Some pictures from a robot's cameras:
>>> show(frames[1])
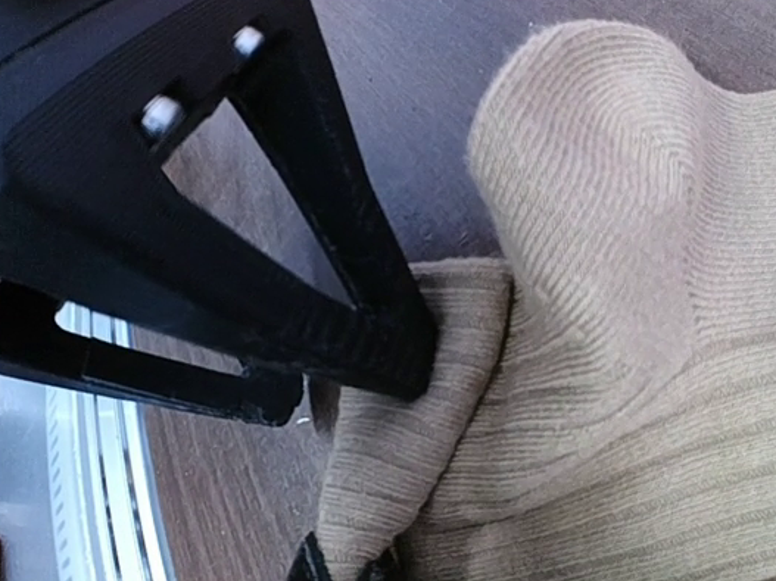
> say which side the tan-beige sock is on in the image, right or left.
right
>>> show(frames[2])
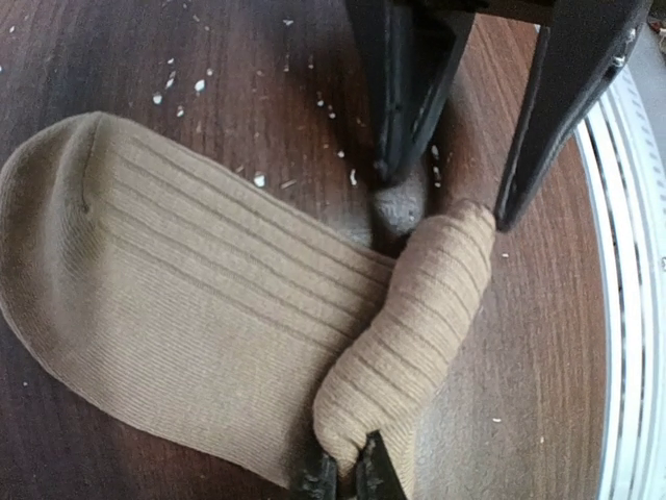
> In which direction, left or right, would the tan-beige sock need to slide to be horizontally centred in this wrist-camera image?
right
